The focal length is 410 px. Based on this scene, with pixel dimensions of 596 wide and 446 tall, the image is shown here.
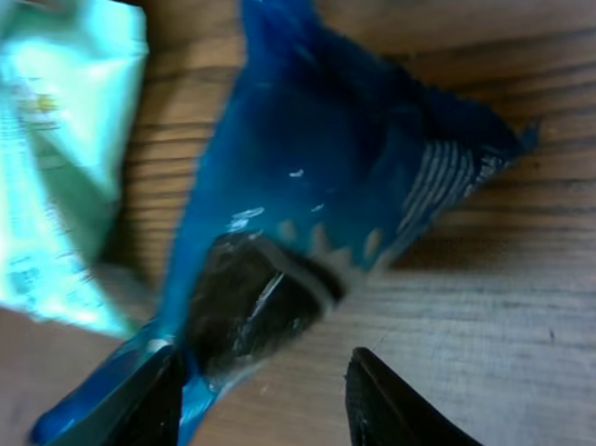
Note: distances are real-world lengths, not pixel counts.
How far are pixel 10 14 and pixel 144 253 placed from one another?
0.287 ft

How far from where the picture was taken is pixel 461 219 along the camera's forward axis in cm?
10.5

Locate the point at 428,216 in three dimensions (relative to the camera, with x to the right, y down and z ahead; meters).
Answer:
(0.028, -0.002, 0.091)

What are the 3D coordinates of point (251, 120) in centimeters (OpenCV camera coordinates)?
(-0.9, -1.9, 7.4)

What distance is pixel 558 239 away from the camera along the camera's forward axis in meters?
0.099

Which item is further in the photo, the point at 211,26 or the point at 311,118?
the point at 211,26

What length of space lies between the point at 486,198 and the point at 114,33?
9.7 centimetres

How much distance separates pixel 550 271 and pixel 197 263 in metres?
0.083

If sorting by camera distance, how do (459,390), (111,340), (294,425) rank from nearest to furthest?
(459,390), (294,425), (111,340)

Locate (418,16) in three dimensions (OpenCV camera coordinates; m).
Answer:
(0.027, -0.046, 0.092)

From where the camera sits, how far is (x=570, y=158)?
3.64 inches

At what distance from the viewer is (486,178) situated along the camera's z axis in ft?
0.315

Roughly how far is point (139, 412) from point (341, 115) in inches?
2.44

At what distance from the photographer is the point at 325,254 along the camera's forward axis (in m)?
0.079

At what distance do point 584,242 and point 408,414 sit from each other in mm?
63

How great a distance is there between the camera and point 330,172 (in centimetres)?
7.5

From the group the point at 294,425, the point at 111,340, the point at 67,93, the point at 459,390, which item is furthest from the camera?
the point at 111,340

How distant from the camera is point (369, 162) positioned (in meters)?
0.077

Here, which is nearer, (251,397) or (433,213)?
(433,213)

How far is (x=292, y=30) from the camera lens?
7.8cm

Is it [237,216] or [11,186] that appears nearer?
[237,216]

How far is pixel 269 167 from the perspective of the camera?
0.075 m

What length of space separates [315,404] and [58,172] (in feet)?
0.372
